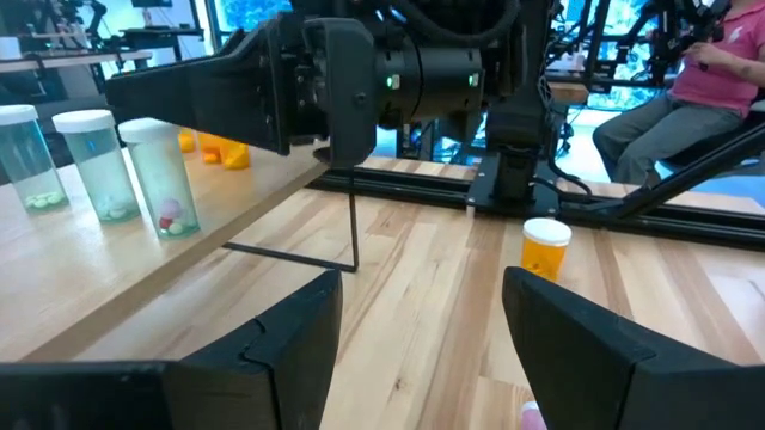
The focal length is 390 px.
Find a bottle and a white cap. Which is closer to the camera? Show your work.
Bottle: at (86, 126), depth ≈ 20.7 cm
White cap: at (545, 231), depth ≈ 38.6 cm
Depths: 20.7 < 38.6
Closer to the camera: bottle
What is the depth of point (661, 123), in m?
1.804
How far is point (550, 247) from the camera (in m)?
0.375
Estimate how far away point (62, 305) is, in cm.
16.0
